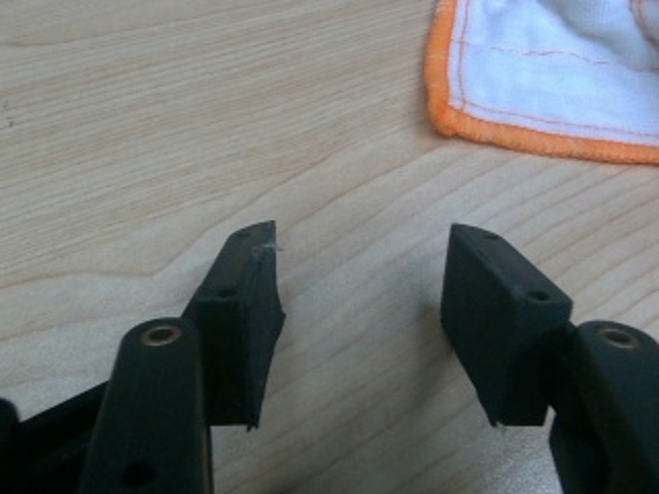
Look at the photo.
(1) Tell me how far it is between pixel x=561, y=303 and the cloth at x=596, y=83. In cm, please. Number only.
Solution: 11.5
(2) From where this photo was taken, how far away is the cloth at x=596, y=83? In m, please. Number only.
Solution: 0.148
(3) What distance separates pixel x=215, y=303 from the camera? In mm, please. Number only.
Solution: 69
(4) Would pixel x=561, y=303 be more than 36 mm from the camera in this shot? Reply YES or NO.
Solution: YES
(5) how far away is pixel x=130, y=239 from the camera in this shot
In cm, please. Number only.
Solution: 11.6
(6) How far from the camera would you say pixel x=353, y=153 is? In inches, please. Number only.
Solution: 5.2
